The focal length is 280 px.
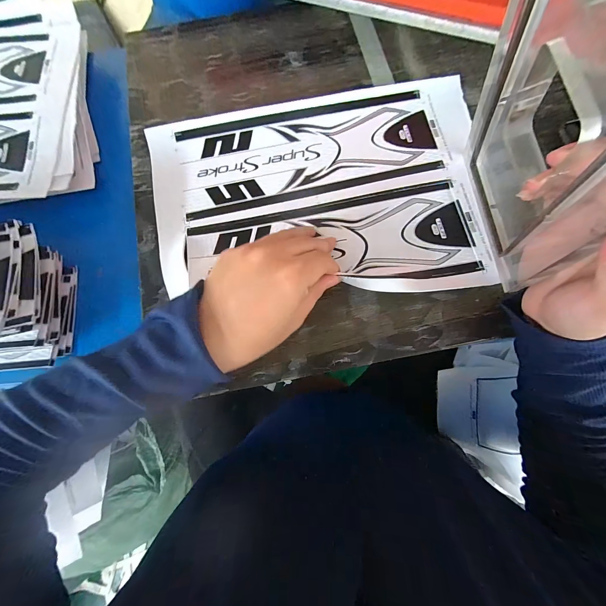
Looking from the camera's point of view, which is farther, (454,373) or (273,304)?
(454,373)

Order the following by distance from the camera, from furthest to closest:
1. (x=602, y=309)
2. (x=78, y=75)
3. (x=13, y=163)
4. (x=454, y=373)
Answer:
1. (x=454, y=373)
2. (x=78, y=75)
3. (x=13, y=163)
4. (x=602, y=309)

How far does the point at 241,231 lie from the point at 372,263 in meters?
0.133

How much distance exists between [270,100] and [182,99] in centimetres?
10.3

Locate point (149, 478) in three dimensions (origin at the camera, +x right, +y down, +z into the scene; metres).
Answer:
(-0.338, 0.386, 0.608)

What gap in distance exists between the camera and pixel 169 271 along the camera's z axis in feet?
0.866

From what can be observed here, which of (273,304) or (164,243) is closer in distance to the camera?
(273,304)

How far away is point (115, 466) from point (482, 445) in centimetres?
76.6

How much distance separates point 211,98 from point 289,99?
9.0 centimetres

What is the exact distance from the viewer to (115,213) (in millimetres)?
327

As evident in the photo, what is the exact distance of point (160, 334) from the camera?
187 millimetres

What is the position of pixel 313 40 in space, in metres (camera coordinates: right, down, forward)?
(0.012, -0.317, 0.334)

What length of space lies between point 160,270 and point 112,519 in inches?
27.07

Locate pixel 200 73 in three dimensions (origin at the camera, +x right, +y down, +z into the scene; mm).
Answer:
(-121, -272, 328)

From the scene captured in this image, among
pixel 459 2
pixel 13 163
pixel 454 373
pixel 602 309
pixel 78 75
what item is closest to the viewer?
pixel 602 309

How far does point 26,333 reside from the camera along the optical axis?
254mm

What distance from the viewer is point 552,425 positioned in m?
0.250

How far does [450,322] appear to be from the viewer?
0.825ft

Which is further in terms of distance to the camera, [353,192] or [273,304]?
[353,192]

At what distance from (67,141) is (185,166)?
0.135 meters

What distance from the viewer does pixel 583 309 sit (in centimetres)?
16.1

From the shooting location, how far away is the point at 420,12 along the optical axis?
0.270 meters

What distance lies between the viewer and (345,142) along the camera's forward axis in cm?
29.7
